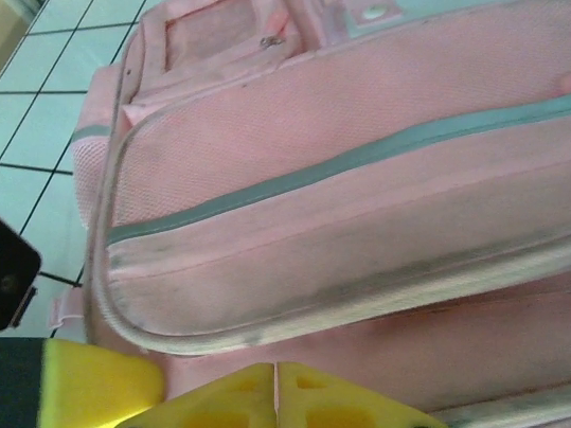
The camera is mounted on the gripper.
Of the surface at (16, 386) and the surface at (199, 418), the camera is farther from the surface at (16, 386).
Depth-wise, of the surface at (309, 382) and the surface at (134, 333), the nearer is the surface at (309, 382).
distance from the surface at (2, 136) to the surface at (199, 418) is roughly fifty-three centimetres
The distance from the camera to the surface at (2, 136) exceeds that to the surface at (188, 425) by forty-one centimetres.
The camera's distance to the surface at (29, 399) comes out to twelve centimetres.
